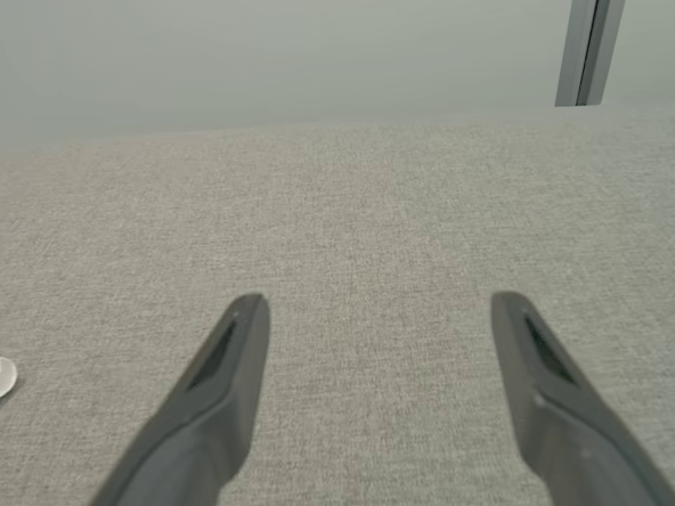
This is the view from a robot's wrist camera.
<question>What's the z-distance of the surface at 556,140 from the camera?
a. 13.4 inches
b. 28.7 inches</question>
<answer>a</answer>
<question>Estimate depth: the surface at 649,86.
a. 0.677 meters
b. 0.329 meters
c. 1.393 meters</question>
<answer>a</answer>
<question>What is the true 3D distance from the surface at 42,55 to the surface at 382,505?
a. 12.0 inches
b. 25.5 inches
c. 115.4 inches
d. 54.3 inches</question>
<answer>b</answer>
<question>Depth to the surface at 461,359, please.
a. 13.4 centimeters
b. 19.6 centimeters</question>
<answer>b</answer>
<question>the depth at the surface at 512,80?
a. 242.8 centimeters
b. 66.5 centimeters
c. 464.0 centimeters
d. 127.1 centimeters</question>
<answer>b</answer>
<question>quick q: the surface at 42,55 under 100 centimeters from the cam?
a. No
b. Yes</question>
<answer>b</answer>
